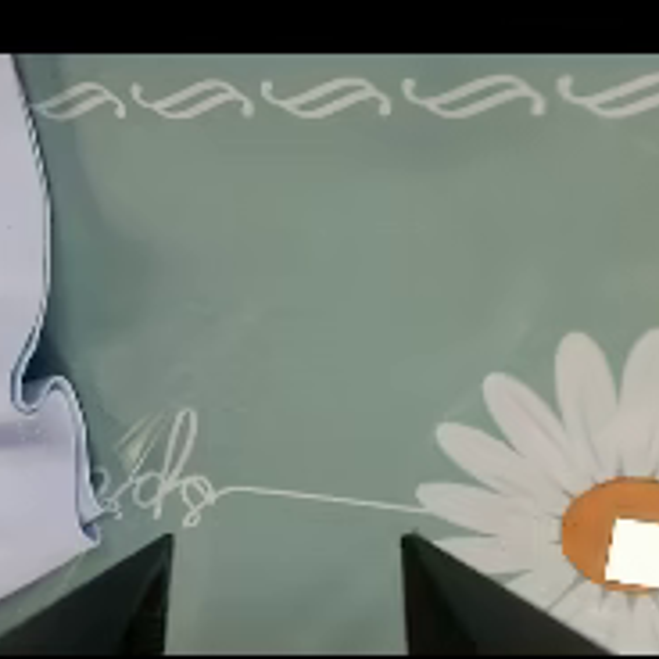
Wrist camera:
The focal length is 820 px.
is the spot at x=84, y=209 more distant from the lens than the spot at x=385, y=624
(yes/no)
No.

is the spot at x=453, y=402 more distant from the lens than the spot at x=273, y=624
(yes/no)
No.

is the spot at x=284, y=420 more distant from the lens than the spot at x=542, y=345
(yes/no)
Yes.

Let me know the depth of the spot at x=621, y=220. Use millimetres.
213

I'd like to know the distance between the spot at x=453, y=402 and the spot at x=621, y=220. Use millimetres.
67

